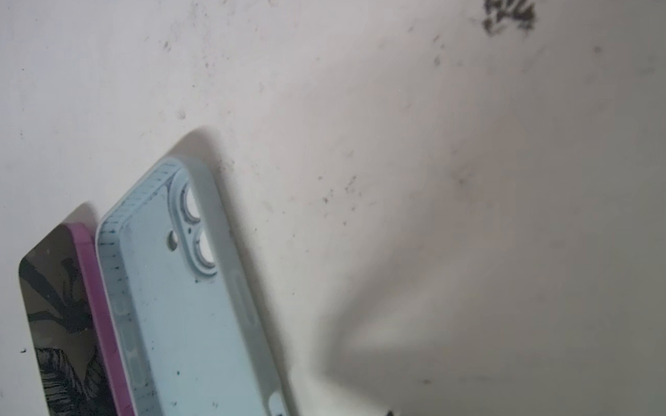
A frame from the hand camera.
Prompt: Can you measure point (6, 358) to point (381, 211) in centimeters? Roughly is fine. Spell it out.
Response: twenty-nine centimetres

Prompt: Can you measure point (181, 273) to point (392, 323) in centimeters? Roughly is fine. Spell it out.
Response: nine centimetres

Prompt: Can you measure point (290, 83) to point (73, 351) in centimeters? Roughly is fine. Spell it out.
Response: sixteen centimetres

Prompt: Is the distance from the camera to point (73, 351) smaller than the distance from the camera to point (6, 358)?
Response: yep

Prompt: Depth comparison between point (181, 273) and point (392, 323): which is farther?
Response: point (181, 273)

Prompt: At what distance from the camera does point (424, 369) appear in centimeters? Roughly is fine. Spell it out.
Response: nine centimetres

Prompt: More than 5.2 centimetres between the camera and point (381, 211)?
Response: yep

Prompt: Range to point (290, 83) in centimeters? Roughly is fine. Spell it out.
Response: twelve centimetres

